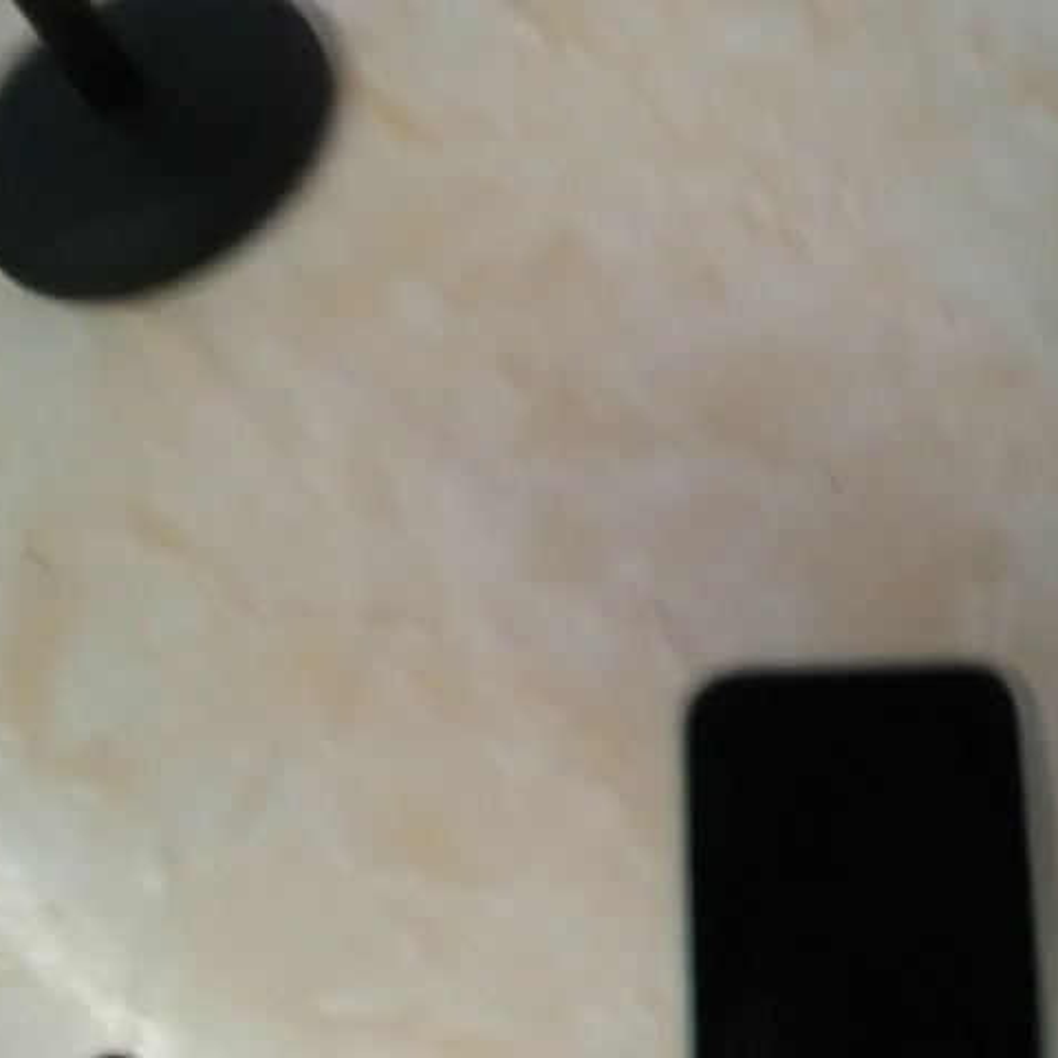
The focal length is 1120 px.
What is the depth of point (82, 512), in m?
0.27
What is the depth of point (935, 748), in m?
0.23
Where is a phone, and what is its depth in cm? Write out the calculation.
Position in the image: (862, 893)
Edges: (690, 871), (1031, 860)
Span in the image = √((1031 − 690)² + (871 − 860)²) = 341 px
True span ≈ 7.0 cm
Depth = focal length × true span ÷ span in the image = 1120 × 7.0 ÷ 341 = 23.0 cm
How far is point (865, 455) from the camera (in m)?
0.25
